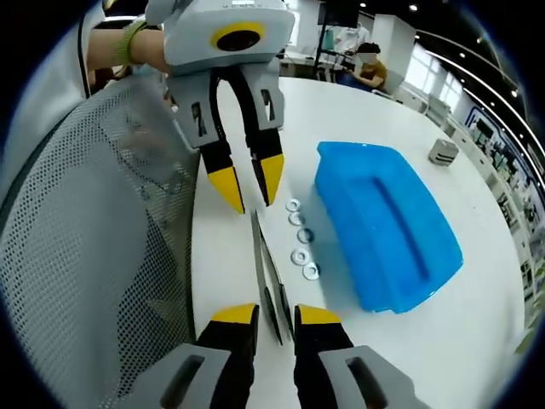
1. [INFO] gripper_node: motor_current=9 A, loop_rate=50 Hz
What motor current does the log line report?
The log line reports a motor current of 9 A.
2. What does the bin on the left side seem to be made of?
It seems to be made of a grey mesh, probably metal.
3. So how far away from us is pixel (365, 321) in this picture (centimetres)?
12.3
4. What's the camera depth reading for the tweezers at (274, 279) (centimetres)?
14.1
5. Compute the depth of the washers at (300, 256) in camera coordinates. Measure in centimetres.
15.4
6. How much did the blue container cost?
The photo can't show what the blue container cost, so I can't tell.
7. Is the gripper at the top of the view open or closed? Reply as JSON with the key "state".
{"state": "open"}
